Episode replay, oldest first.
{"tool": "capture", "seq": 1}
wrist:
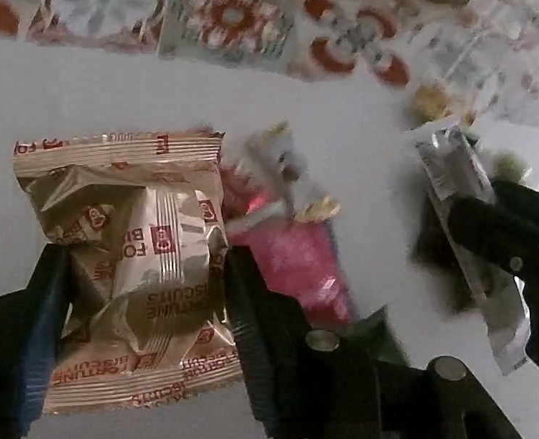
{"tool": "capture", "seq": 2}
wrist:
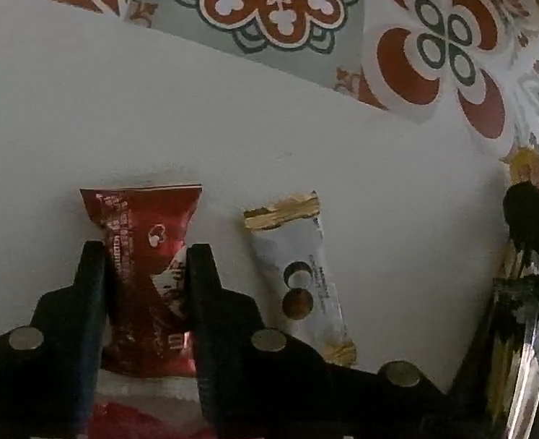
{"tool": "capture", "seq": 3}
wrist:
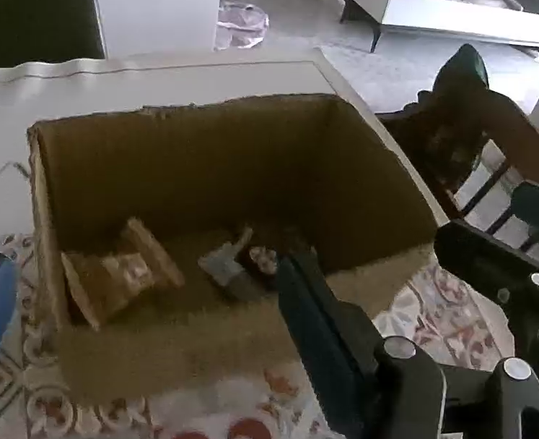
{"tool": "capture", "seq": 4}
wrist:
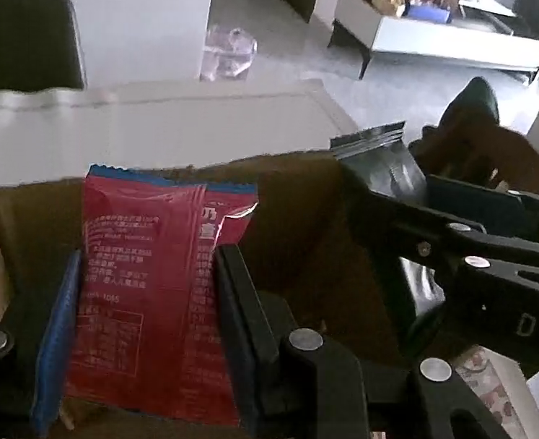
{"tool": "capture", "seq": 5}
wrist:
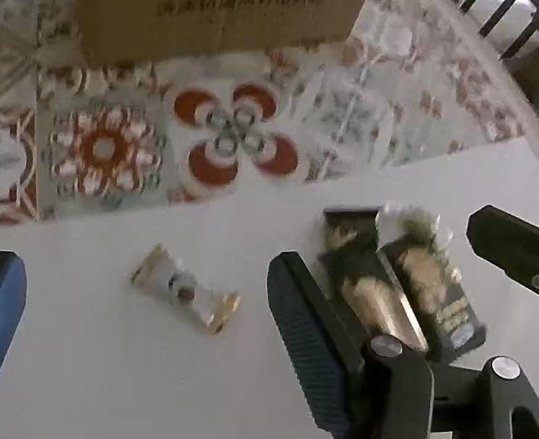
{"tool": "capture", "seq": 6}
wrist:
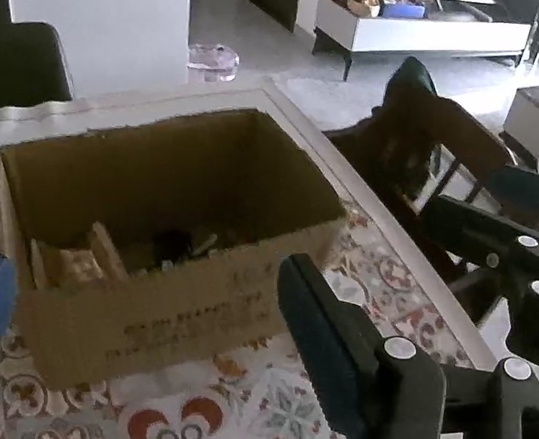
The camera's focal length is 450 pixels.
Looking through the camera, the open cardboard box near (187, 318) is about 30 cm away.
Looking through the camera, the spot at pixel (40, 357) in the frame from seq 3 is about 30 cm away.
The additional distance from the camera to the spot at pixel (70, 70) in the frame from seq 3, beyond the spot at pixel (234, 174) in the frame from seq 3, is 17 cm.
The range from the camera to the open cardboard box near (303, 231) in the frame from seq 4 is 32 cm.
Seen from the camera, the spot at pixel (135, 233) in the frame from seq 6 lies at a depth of 42 cm.
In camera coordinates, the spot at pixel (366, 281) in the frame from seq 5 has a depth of 25 cm.
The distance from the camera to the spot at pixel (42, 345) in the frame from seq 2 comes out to 7 cm.
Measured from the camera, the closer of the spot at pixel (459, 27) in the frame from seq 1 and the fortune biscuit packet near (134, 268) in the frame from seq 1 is the fortune biscuit packet near (134, 268) in the frame from seq 1.
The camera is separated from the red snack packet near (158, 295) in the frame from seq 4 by 12 cm.
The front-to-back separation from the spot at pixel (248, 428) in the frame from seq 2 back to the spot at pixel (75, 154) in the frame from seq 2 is 6 cm.
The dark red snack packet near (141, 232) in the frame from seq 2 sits 11 cm from the camera.
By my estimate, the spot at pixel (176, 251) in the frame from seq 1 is 10 cm from the camera.
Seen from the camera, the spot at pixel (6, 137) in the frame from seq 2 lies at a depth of 12 cm.
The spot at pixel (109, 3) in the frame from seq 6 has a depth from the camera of 121 cm.
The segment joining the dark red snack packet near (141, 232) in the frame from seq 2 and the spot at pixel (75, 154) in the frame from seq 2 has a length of 4 cm.
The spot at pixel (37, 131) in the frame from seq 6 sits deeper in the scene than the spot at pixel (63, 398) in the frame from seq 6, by 23 cm.
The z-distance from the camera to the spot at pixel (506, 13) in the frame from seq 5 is 57 cm.
